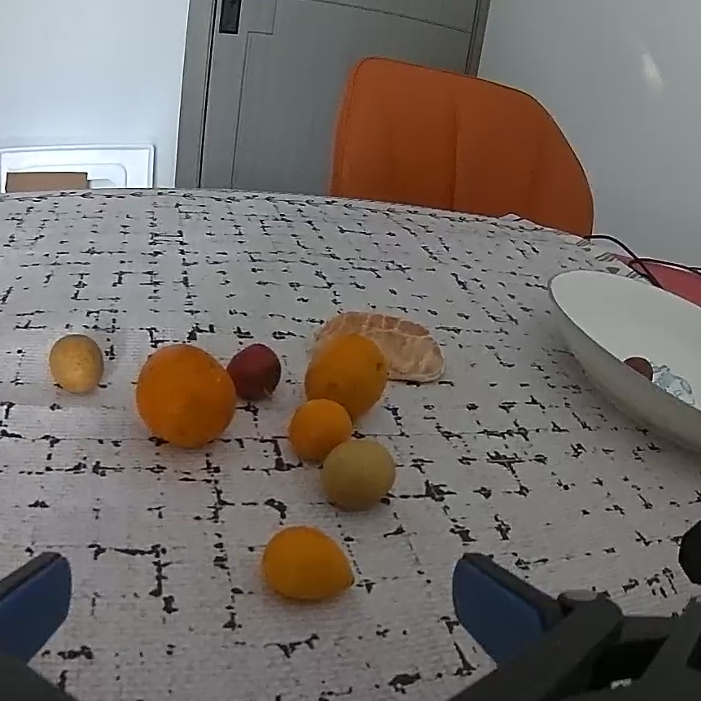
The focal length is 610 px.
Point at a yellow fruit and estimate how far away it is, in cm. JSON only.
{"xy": [304, 563], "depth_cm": 18.2}
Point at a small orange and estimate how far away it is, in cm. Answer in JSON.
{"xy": [181, 391], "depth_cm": 23.0}
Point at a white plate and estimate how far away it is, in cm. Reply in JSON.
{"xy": [611, 317], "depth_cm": 38.6}
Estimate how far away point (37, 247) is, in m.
0.41
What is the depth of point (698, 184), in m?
0.87
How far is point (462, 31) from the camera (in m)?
1.53
